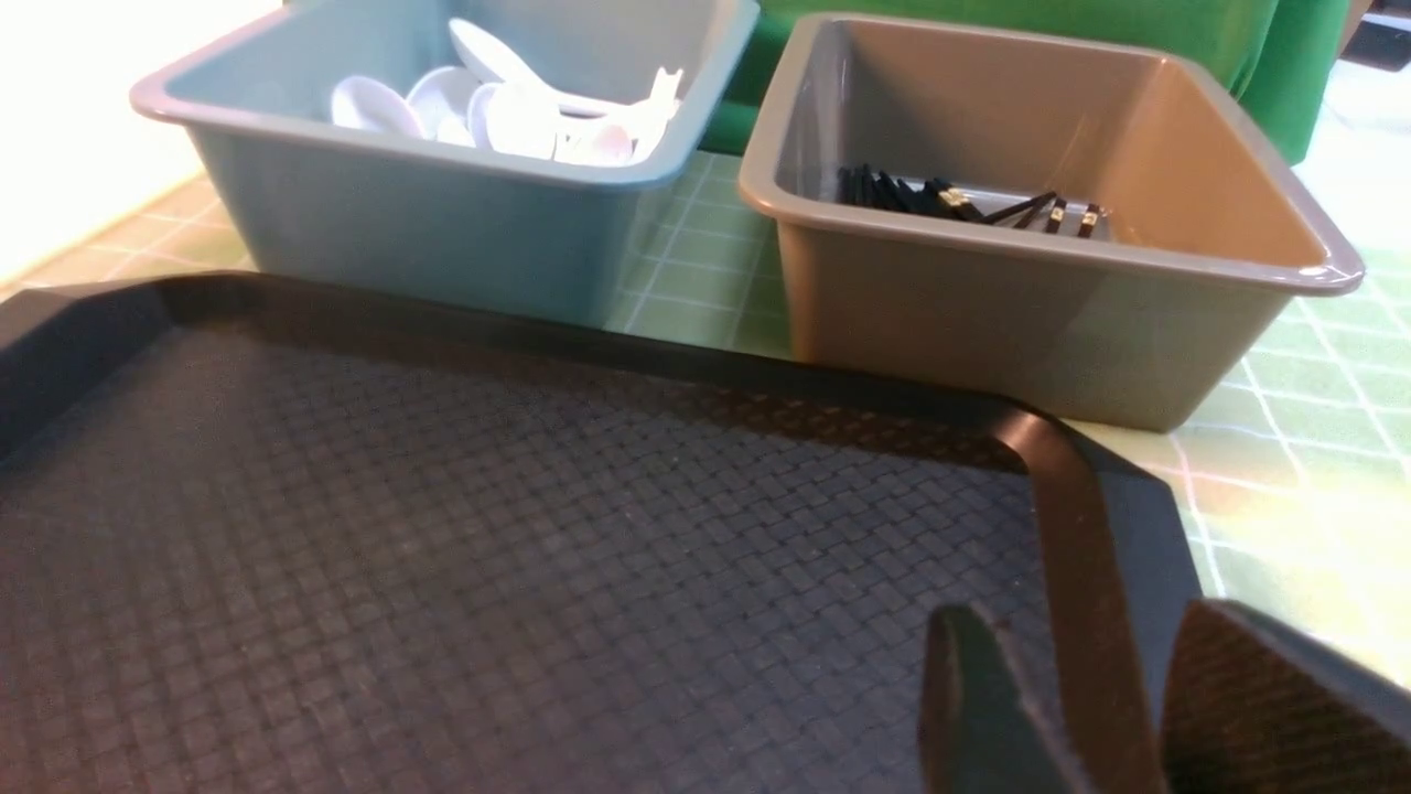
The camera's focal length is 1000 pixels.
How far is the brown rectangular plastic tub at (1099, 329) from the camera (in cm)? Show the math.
Physical size ~ 20.8 cm
Opposite edges: (739, 182), (1363, 269)
Size in pixels = sqrt((1363 - 739)**2 + (269 - 182)**2) = 630 px
Distance = focal length * physical size / size in pixels = 1000 * 20.8 / 630 = 33.0 cm
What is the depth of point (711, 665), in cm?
27.7
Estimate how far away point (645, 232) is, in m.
0.449
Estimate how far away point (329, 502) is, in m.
0.331
